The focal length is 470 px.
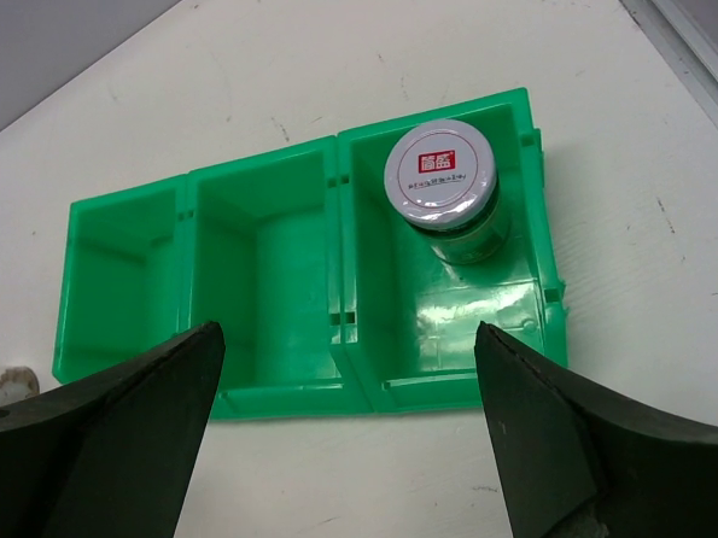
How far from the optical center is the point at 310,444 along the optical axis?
0.349 m

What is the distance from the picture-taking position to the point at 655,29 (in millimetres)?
340

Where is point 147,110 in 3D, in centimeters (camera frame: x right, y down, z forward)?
(-22.2, -16.7, 50.3)

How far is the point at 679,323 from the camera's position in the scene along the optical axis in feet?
0.918

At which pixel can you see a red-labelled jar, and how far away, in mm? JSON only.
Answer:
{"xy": [443, 180], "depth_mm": 254}

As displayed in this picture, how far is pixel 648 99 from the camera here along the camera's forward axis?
318 mm

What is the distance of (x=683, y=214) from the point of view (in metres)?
0.294

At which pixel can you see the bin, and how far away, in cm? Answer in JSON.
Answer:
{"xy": [272, 401], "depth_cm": 32.4}

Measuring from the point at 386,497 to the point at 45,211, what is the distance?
47.6 centimetres

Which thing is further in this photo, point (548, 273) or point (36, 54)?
point (36, 54)

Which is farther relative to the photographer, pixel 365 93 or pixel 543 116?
pixel 365 93

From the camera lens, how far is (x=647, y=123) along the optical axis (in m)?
0.315

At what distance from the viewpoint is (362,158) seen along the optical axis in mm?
312

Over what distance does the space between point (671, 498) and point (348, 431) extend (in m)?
0.305

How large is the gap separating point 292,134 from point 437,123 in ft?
0.640

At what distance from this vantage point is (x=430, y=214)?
0.829ft

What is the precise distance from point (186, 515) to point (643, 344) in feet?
1.182

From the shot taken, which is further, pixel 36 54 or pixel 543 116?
pixel 36 54

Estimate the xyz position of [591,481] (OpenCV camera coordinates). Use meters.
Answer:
(0.036, 0.033, 0.071)
